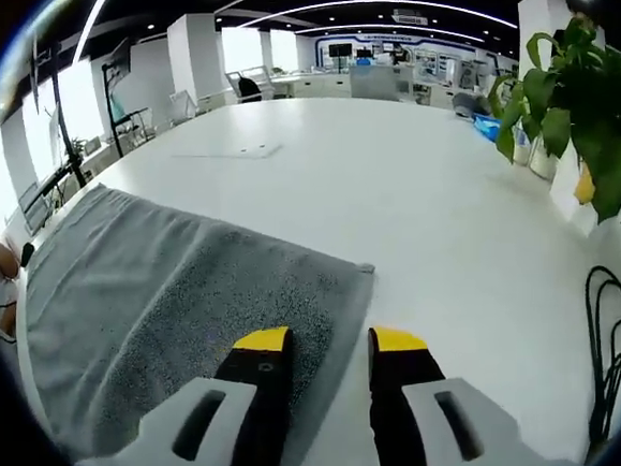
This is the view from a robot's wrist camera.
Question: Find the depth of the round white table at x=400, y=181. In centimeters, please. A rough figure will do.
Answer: It's roughly 24 centimeters from the lens.

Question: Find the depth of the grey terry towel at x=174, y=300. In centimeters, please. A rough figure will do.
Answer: It's roughly 15 centimeters from the lens.

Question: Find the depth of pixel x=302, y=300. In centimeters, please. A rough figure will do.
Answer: It's roughly 14 centimeters from the lens.

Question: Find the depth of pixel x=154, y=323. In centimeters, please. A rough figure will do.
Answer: It's roughly 13 centimeters from the lens.

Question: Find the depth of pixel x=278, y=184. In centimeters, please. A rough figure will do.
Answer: It's roughly 26 centimeters from the lens.

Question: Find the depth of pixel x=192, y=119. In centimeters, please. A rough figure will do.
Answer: It's roughly 86 centimeters from the lens.

